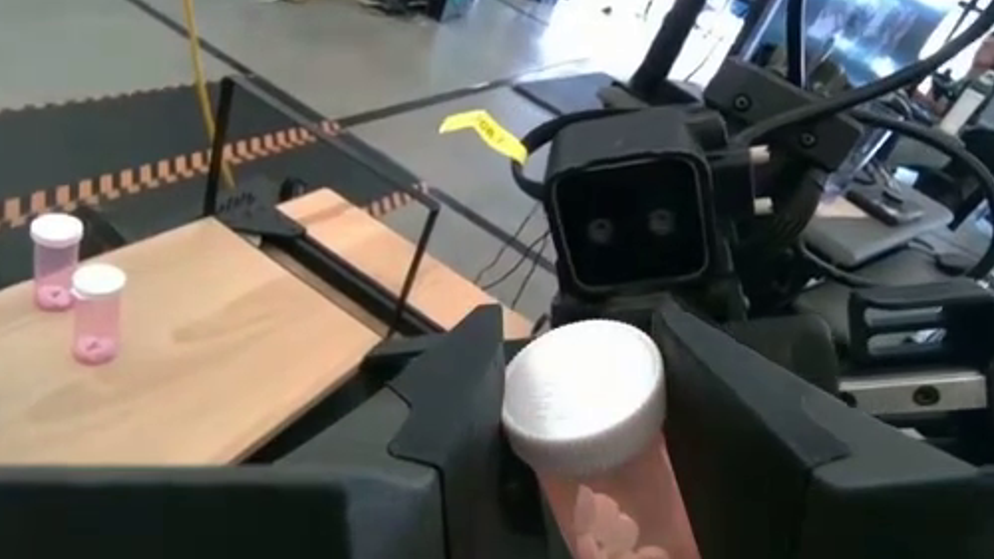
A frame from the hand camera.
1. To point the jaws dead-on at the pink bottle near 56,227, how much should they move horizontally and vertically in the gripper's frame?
Left 11.6 in; down 3.0 in.
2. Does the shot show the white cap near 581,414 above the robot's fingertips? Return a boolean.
False.
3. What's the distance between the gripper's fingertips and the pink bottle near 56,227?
Roughly 16.1 in.
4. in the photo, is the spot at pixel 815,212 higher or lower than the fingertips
Higher.
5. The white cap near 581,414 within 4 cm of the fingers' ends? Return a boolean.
True
